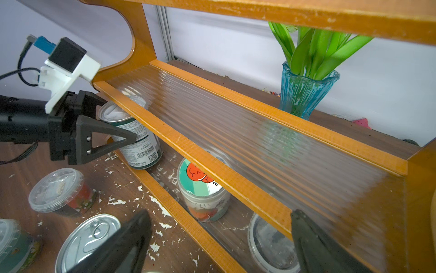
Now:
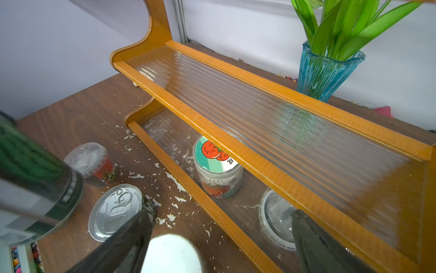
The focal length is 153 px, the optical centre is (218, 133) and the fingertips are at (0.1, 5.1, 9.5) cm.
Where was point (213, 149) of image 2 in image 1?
[199, 170]
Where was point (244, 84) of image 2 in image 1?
[228, 103]
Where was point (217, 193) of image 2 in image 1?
[204, 217]
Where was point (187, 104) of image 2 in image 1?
[170, 125]
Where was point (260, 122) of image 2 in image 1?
[245, 140]
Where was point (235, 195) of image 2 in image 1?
[223, 217]
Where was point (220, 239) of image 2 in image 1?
[208, 268]
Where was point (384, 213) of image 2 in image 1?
[368, 232]
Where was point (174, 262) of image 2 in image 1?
out of view
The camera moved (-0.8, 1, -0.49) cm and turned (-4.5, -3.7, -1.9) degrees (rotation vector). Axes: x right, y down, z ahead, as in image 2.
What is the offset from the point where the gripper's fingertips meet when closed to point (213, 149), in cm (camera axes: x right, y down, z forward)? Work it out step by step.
Match in image 1: (199, 170)
Lens distortion: small
Corrected for the turn = (199, 170) rotated by (4.5, 3.7, 1.9) degrees = (208, 157)
Disparity in y = 157 - 149 = 8 px, too small to triangulate
Estimated depth: about 23.9 cm
Right of the camera = (x - centre x) * depth / focal length = (213 - 218) * 23.9 / 153 = -0.8 cm
Down from the camera = (y - centre y) * depth / focal length = (149 - 133) * 23.9 / 153 = 2.5 cm
Offset = (right, down, depth) - fingertips = (-0.8, 2.5, 23.9) - (0.1, 5.1, 9.5) = (-0.9, -2.6, 14.4) cm
Would the fingertips close on that exact spot? no
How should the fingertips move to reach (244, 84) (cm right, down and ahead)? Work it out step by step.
Match in image 1: (228, 103)
Lens distortion: small
Corrected for the turn = (228, 103) rotated by (4.5, 3.7, 1.9) degrees = (239, 91)
Disparity in y = 91 - 84 = 7 px, too small to triangulate
Estimated depth: about 25.2 cm
Right of the camera: about 4.2 cm
Down from the camera: about -7.5 cm
Offset = (right, down, depth) - fingertips = (4.2, -7.5, 25.2) - (0.1, 5.1, 9.5) = (4.1, -12.6, 15.7) cm
Would the fingertips close on that exact spot? no
